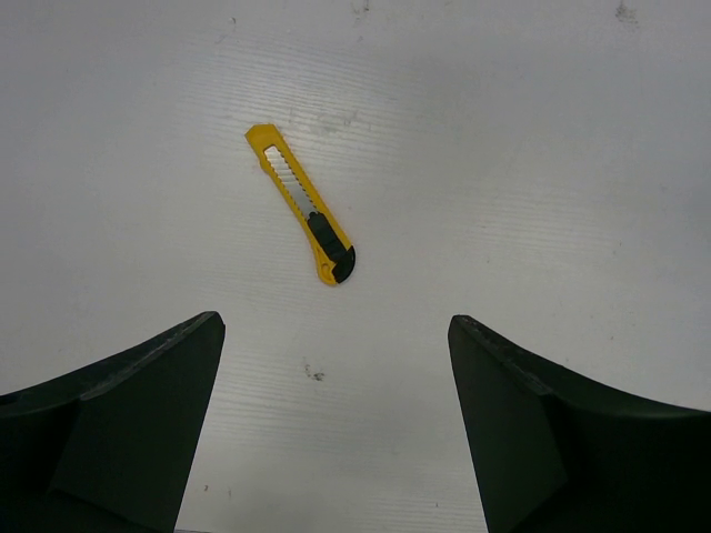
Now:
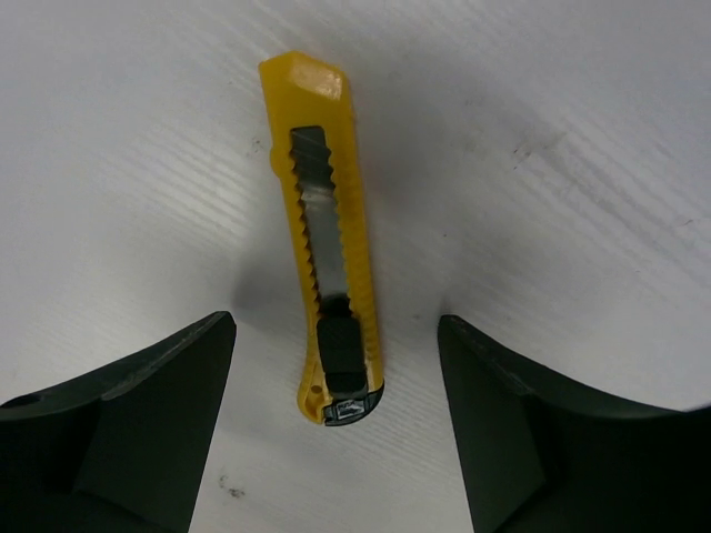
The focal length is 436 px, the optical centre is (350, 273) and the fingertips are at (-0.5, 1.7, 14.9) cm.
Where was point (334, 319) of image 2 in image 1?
[313, 218]
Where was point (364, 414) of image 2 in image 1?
[352, 267]
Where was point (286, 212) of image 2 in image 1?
[275, 186]
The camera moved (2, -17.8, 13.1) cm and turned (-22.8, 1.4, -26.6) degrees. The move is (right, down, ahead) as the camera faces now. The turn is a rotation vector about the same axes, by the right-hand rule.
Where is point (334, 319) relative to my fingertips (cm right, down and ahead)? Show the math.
Match in image 1: (313, 218)
Lens distortion: small
With the camera's turn undone = (313, 218) rotated by (22.8, -1.4, 26.6) degrees = (373, 12)
Parallax in y = 12 − 319 = -307 px
Pixels from centre = 12 − 273 = -261 px
Depth = (focal length × move down − pixels from centre × move ahead) ÷ parallax = (436 × (-17.8) − (-261) × 13.1) ÷ (-307) = (-7760.8 − (-3419.1)) ÷ (-307) = -4341.7 ÷ (-307) = 14.1 cm
Right of the camera = (x − centre x) × depth ÷ focal length = (334 − 350) × 14.1 ÷ 436 = -0.5 cm
Down from the camera = (y − centre y) × depth ÷ focal length = (319 − 273) × 14.1 ÷ 436 = 1.5 cm
Offset = (right, down, depth) − fingertips = (-0.5, 1.5, 14.1) − (-0.5, 1.7, 14.9) = (0.0, -0.2, -0.8) cm
Between the fingers? yes
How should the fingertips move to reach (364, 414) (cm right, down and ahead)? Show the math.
Match in image 1: (352, 267)
Lens distortion: small
With the camera's turn undone = (352, 267) rotated by (22.8, -1.4, 26.6) degrees = (386, 89)
Parallax in y = 89 − 414 = -325 px
Pixels from centre = 89 − 273 = -184 px
Depth = (focal length × move down − pixels from centre × move ahead) ÷ parallax = (436 × (-17.8) − (-184) × 13.1) ÷ (-325) = (-7760.8 − (-2410.4)) ÷ (-325) = -5350.4 ÷ (-325) = 16.5 cm
Right of the camera = (x − centre x) × depth ÷ focal length = (364 − 350) × 16.5 ÷ 436 = 0.5 cm
Down from the camera = (y − centre y) × depth ÷ focal length = (414 − 273) × 16.5 ÷ 436 = 5.3 cm
Offset = (right, down, depth) − fingertips = (0.5, 5.3, 16.5) − (-0.5, 1.7, 14.9) = (1.0, 3.6, 1.6) cm
Between the fingers? no
